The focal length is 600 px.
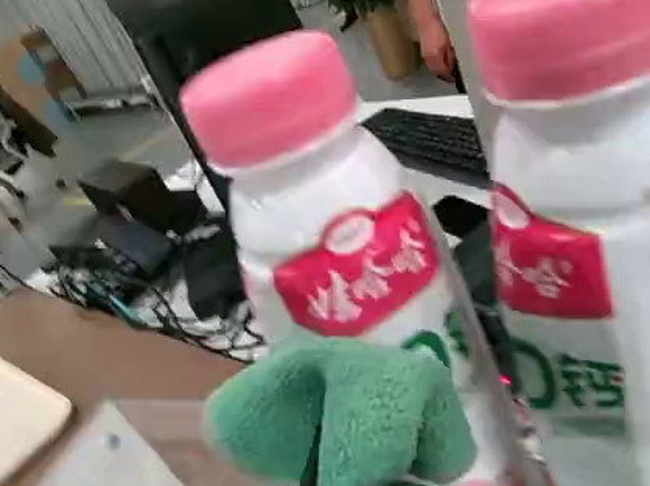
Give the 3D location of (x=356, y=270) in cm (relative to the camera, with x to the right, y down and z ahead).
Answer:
(0.8, 0.7, 14.6)

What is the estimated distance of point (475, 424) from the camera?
0.18 m

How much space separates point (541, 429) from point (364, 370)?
0.06 meters

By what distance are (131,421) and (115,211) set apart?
0.82 metres

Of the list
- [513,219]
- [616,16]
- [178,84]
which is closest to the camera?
[616,16]

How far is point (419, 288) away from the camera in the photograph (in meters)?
0.15

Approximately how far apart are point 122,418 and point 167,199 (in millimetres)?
754

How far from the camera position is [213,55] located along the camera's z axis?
0.87 m

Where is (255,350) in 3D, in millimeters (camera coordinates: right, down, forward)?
(-80, 126, 722)

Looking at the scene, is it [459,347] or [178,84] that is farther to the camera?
[178,84]

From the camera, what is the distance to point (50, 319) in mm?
998

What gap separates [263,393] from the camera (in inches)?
5.59

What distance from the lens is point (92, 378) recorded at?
810 millimetres

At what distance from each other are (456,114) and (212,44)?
0.44 meters

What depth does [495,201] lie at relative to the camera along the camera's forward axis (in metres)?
0.13

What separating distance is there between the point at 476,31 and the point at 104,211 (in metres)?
1.14

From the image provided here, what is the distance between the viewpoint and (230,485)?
36.3cm

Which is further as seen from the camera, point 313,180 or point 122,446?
point 122,446

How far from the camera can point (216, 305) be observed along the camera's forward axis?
0.82m

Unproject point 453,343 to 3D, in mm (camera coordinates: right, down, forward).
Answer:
(36, 28, 164)

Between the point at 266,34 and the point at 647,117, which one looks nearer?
the point at 647,117

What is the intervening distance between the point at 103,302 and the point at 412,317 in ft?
2.83

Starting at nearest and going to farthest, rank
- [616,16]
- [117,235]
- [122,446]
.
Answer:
1. [616,16]
2. [122,446]
3. [117,235]
